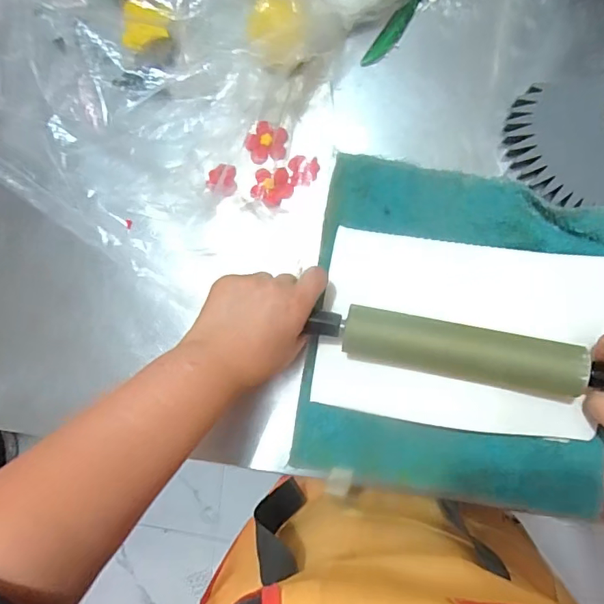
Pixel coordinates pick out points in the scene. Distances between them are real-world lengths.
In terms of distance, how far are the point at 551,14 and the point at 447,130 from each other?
132mm

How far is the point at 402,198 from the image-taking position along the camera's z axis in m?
0.44

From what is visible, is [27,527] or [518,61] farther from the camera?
[518,61]

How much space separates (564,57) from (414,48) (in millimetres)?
129

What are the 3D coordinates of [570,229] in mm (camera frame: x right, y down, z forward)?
(225, -60, 411)

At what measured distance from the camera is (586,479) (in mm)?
403

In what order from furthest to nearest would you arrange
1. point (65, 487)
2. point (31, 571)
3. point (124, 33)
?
point (124, 33) > point (65, 487) > point (31, 571)

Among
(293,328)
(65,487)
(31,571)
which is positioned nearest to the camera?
(31,571)

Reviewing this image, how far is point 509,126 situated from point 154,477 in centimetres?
39.7

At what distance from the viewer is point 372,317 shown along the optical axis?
0.38 meters

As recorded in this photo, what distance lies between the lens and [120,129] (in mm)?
405

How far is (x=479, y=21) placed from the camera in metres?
0.44

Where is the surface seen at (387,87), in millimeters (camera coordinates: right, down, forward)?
(79, -199, 455)

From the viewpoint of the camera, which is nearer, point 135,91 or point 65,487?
point 65,487

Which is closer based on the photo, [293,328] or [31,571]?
[31,571]

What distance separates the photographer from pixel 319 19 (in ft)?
1.34

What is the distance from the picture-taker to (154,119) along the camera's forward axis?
409mm

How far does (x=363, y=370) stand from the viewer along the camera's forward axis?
0.44 m

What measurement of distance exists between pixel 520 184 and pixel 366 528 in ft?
1.06

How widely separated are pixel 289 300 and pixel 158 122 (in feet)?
0.63

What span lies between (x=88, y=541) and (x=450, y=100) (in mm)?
440

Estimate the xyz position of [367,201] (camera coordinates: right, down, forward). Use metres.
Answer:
(0.059, -0.090, 0.441)

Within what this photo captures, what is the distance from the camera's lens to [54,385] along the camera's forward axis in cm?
46.8
